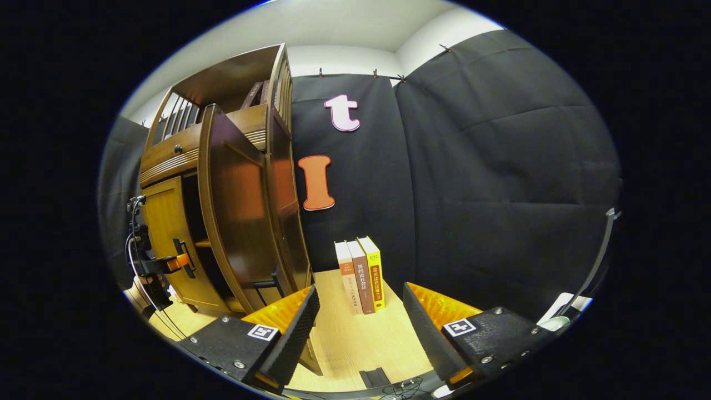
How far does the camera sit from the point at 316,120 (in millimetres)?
940

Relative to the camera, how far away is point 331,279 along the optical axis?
0.858 meters

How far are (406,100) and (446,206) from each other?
2.979 feet

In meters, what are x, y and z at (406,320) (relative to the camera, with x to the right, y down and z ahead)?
(0.173, 0.460, 0.479)

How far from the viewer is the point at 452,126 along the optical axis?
0.767 m

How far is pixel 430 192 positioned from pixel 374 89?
925 millimetres

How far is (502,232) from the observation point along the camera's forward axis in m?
0.563

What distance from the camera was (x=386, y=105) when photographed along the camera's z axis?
3.459ft

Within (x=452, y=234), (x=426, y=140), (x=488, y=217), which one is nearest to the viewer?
(x=488, y=217)

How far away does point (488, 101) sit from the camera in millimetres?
502

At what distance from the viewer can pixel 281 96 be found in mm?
506

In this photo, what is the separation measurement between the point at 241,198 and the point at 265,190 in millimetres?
164

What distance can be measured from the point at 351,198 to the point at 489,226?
753mm

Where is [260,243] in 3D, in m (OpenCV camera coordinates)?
(-0.178, 0.082, 0.287)

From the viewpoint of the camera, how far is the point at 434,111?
0.867m

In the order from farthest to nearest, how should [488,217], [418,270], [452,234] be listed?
1. [418,270]
2. [452,234]
3. [488,217]

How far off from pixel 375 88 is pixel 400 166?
71.3 centimetres

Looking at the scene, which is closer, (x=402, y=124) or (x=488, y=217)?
(x=488, y=217)

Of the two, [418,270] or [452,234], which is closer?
[452,234]

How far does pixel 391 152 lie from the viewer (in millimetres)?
1067

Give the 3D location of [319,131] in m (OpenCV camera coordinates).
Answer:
(-0.220, -0.486, 0.948)

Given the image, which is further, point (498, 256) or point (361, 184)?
point (361, 184)

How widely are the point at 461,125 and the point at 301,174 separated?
0.906 m
